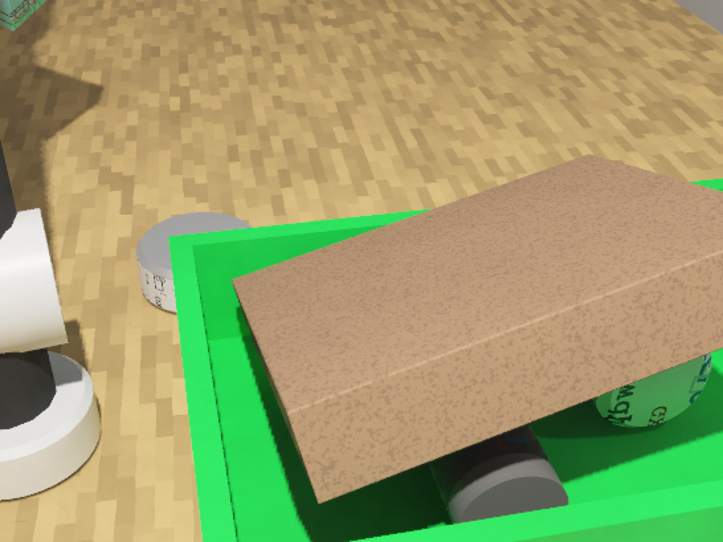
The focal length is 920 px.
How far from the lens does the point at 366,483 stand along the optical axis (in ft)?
1.20

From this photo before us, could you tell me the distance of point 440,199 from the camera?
2.438ft

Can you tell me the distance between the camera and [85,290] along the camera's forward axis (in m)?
0.63

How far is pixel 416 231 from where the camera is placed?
20.43 inches

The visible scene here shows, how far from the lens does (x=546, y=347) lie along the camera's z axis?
370 mm

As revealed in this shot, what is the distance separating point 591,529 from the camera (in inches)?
14.47

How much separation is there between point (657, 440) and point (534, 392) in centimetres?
17.3

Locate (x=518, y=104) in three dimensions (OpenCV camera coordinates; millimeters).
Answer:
(153, -162, 903)

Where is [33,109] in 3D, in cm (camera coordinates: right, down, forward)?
(-31.5, -15.5, 87.8)

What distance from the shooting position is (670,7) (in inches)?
45.45

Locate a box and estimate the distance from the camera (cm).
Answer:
(514, 310), 38.0 cm

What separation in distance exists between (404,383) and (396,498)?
0.14 meters

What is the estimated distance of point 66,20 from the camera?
1090 millimetres
